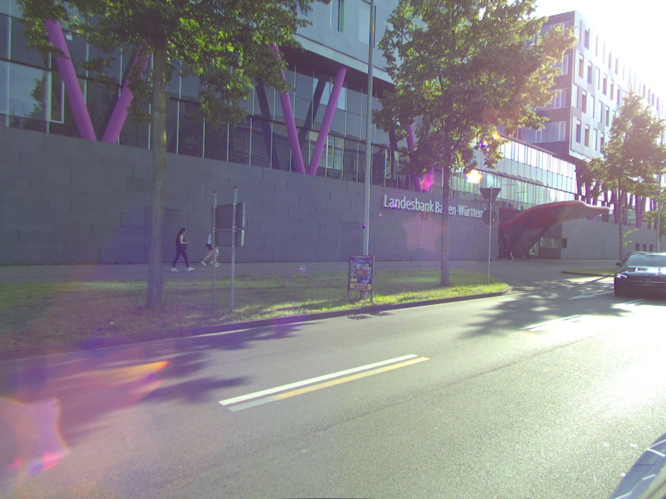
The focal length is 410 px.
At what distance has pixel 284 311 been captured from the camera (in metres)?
8.30

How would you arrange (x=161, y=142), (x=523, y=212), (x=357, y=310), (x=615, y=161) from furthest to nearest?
(x=523, y=212), (x=615, y=161), (x=357, y=310), (x=161, y=142)

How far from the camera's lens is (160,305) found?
8135 millimetres

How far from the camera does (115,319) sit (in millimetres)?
7251

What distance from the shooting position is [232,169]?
2062 centimetres

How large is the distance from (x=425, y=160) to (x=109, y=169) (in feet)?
42.1

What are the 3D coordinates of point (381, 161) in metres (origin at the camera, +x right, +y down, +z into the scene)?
(3.44, -6.10, 29.60)

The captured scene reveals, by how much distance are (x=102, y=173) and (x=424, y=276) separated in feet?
46.1

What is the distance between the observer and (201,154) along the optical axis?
70.5 feet

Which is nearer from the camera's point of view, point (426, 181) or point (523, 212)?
point (426, 181)

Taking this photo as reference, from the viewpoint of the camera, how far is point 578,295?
43.2 feet

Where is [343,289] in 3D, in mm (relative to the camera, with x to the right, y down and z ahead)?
(302, 1162, 12474)

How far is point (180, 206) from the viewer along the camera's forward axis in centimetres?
1905

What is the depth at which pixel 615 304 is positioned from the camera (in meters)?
11.3

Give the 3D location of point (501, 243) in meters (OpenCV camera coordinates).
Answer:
(17.46, -0.64, 42.95)

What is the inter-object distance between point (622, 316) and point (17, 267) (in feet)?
60.3

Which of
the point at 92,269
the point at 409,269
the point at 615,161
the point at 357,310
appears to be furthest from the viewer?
the point at 615,161

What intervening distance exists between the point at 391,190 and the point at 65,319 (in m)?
23.3

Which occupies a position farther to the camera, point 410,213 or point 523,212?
point 523,212

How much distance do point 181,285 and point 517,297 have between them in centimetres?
999

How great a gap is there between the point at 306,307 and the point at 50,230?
490 inches

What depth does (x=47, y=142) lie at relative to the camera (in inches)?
618
